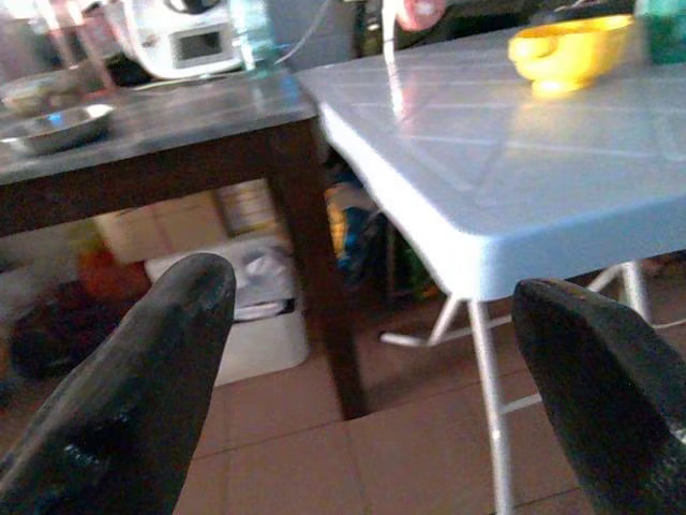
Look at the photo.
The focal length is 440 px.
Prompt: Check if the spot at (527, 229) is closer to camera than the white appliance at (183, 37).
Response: Yes

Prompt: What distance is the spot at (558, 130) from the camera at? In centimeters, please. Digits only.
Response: 36

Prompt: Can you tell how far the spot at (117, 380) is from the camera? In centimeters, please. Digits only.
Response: 6

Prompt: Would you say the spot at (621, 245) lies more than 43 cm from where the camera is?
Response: No

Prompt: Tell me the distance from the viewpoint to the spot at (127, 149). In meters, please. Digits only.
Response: 0.56

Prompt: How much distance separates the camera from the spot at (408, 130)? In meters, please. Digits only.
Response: 0.43

